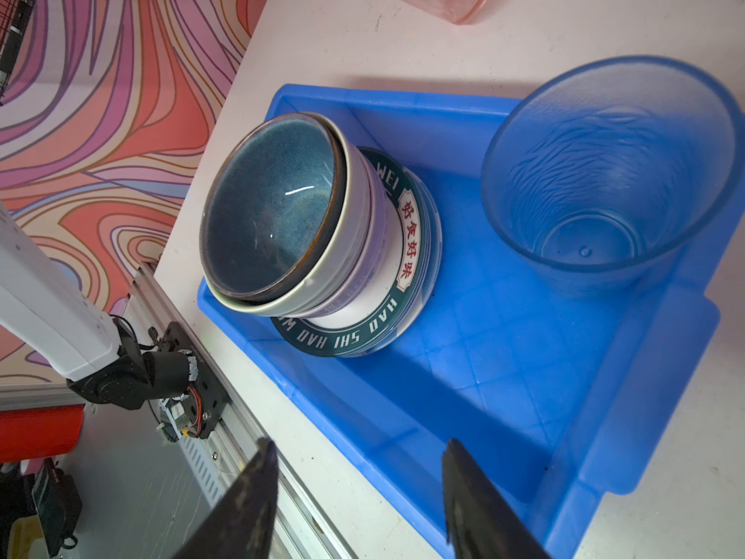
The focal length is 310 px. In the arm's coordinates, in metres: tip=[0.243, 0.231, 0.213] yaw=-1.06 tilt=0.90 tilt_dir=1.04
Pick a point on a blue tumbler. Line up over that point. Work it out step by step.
Blue tumbler: at (618, 125)
Where the gripper would land: (487, 402)
Gap right in the image ≈ 0.096 m
Gap up in the image ≈ 0.131 m
Image right, in the arm's axes = (cos(yaw), sin(yaw)) = (cos(-1.06), sin(-1.06)) = (0.489, -0.872)
Image up, in the arm's axes = (-sin(yaw), cos(yaw)) = (0.872, 0.489)
Move = gap right × image right + gap up × image up = 0.096 × (0.489, -0.872) + 0.131 × (0.872, 0.489) = (0.161, -0.020) m
New position = tip + move = (0.243, 0.231) + (0.161, -0.020) = (0.404, 0.211) m
Length of the move = √(0.161² + (-0.020)²) = 0.162 m
Lined up to begin with (within 0.02 m)? 0.162 ≥ 0.02, so no
